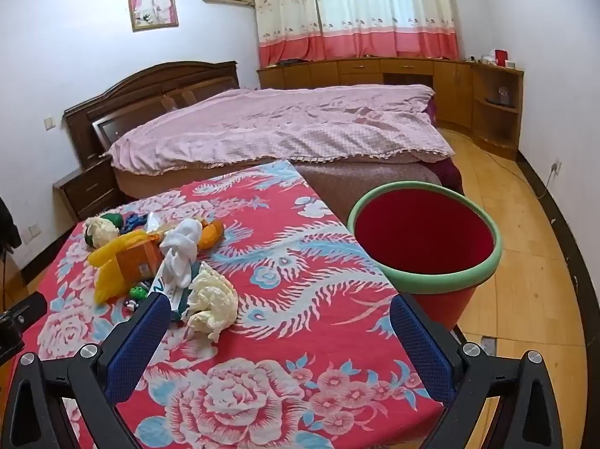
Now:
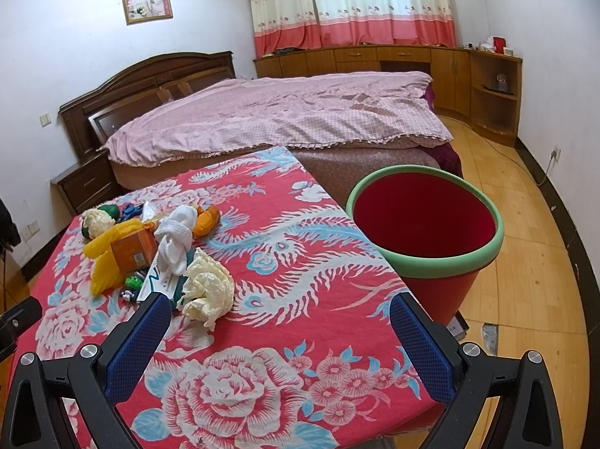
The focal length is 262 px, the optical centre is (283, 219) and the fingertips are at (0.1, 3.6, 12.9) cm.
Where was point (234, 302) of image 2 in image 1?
[237, 314]
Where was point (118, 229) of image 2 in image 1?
[123, 240]
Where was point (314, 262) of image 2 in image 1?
[316, 278]
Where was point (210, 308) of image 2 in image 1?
[214, 321]
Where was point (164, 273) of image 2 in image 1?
[168, 285]
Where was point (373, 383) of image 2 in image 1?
[371, 394]
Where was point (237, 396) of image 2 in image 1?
[240, 405]
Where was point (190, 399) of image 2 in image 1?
[193, 408]
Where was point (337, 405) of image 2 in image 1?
[336, 415]
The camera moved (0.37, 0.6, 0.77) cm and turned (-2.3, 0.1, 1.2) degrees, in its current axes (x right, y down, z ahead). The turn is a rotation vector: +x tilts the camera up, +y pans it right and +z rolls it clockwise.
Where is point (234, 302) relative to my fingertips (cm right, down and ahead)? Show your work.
Same point in image 1: (237, 314)
Lens distortion: small
With the camera's turn undone = (237, 314) rotated by (2.3, -0.1, -1.2) degrees = (239, 303)
Parallax in x = 239 − 234 = 5 px, too small to triangulate
Estimated depth ≈ 24.4 cm
Right of the camera ≈ -4.8 cm
Down from the camera ≈ 8.1 cm
Offset = (right, down, depth) − fingertips = (-4.8, 8.1, 24.4) − (0.1, 3.6, 12.9) = (-4.9, 4.5, 11.5) cm
Would the fingertips close on that exact spot? no
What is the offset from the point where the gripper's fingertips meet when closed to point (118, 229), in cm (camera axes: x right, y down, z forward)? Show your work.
Same point in image 1: (123, 240)
Lens distortion: too large to triangulate
Estimated depth ≈ 29.1 cm
Right of the camera ≈ -21.4 cm
Down from the camera ≈ 1.4 cm
Offset = (right, down, depth) − fingertips = (-21.4, 1.4, 29.1) − (0.1, 3.6, 12.9) = (-21.5, -2.2, 16.2) cm
Would the fingertips close on that exact spot? no
